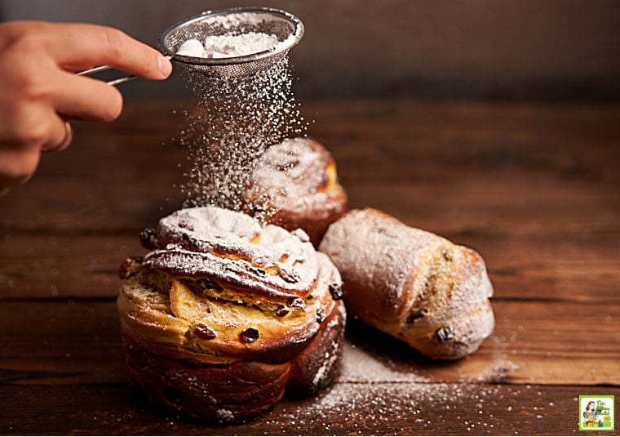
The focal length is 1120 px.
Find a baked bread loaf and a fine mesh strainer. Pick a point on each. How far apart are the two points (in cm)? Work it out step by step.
Baked bread loaf: pixel (228, 316), depth ≈ 64.6 cm
Fine mesh strainer: pixel (232, 28), depth ≈ 71.3 cm
Gap across the image ≈ 17.7 cm
Depth gap = 71.3 - 64.6 = 6.7 cm
Straight-line distance = sqrt(gap across the image^2 + depth gap^2) = sqrt(17.7^2 + 6.7^2) = 18.9 cm
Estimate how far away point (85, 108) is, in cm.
57.2
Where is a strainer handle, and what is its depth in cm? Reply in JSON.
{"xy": [108, 68], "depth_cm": 59.9}
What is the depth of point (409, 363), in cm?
72.6
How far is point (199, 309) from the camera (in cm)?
64.8
